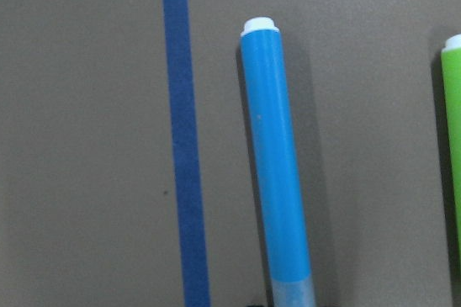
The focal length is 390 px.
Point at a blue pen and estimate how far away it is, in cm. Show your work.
Location: (277, 166)
Edge pixels: (257, 173), (297, 168)
Size in the image = √((297 − 257)² + (173 − 168)²) = 40 px
True size ≈ 1.5 cm
Distance = focal length × true size ÷ size in the image = 390 × 1.5 ÷ 40 = 14.6 cm
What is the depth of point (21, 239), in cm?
15.2
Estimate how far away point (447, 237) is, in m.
0.15
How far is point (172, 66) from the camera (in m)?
0.16
